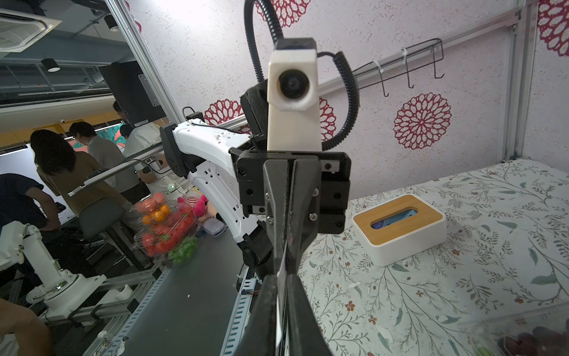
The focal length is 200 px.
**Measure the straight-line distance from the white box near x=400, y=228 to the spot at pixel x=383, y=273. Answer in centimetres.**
10.3 cm.

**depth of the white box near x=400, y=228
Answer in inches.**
18.0 in.

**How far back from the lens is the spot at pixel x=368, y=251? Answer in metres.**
0.473 m.

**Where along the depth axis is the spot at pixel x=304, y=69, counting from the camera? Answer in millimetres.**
149 mm.

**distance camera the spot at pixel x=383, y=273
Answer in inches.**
17.5 in.

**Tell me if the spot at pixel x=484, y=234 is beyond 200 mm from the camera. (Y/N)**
Y.

